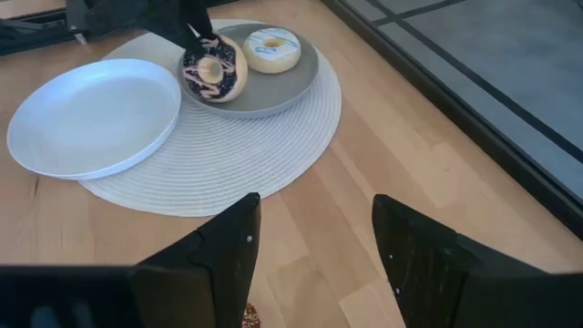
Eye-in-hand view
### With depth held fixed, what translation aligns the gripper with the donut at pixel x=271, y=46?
1.5 inches left and 2.4 inches up

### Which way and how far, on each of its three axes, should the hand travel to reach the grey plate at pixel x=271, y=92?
1.4 inches left, 0.2 inches up and 12.2 inches forward

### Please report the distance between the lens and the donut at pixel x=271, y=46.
~16.3 inches

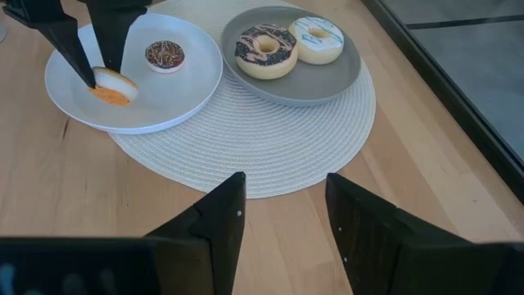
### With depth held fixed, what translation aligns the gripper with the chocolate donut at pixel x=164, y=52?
5.1 inches left and 1.9 inches up

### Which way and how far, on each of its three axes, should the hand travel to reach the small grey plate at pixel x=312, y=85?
2.2 inches right, 0.3 inches up and 10.3 inches forward

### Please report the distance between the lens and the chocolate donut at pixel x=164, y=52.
~12.9 inches

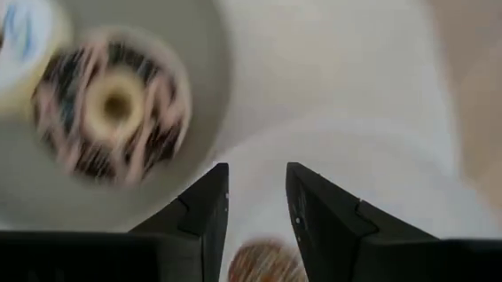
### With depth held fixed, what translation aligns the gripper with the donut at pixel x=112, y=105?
2.6 inches left and 0.6 inches up

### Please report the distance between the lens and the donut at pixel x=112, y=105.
~5.7 inches

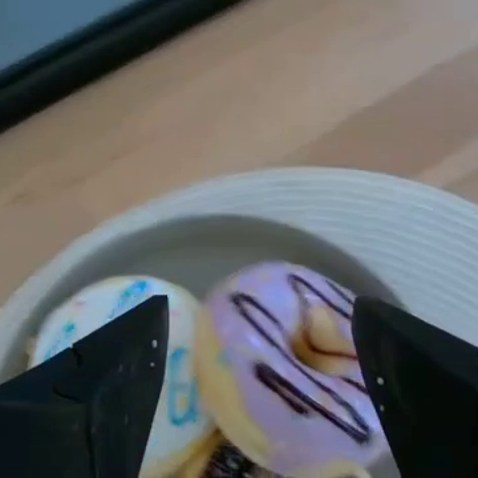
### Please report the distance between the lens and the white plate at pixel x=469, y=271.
~8.0 inches

